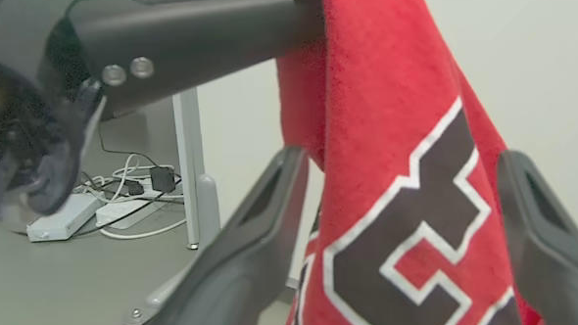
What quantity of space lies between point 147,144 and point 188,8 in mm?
1641

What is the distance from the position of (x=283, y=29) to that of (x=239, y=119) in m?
0.724

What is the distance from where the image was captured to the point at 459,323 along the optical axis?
0.344 ft

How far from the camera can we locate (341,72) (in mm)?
103

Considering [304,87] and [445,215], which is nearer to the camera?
[445,215]

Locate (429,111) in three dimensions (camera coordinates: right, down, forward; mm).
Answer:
(31, -12, 104)

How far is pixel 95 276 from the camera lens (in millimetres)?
1091

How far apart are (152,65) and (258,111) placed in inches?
27.29

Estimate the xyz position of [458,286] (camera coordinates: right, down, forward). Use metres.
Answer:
(0.037, 0.028, 0.103)

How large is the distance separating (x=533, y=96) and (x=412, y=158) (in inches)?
20.11

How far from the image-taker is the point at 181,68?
0.369 ft

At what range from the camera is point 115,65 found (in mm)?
109

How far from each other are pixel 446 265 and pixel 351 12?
59mm

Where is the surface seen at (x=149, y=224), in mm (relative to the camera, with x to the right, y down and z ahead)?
(-329, 149, 1285)

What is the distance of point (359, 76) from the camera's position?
3.93 inches

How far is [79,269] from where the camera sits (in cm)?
111.8

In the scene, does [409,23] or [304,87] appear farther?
[304,87]

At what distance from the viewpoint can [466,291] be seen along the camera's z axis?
104 mm

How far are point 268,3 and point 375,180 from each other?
47 mm

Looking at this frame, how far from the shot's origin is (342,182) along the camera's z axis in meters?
0.101
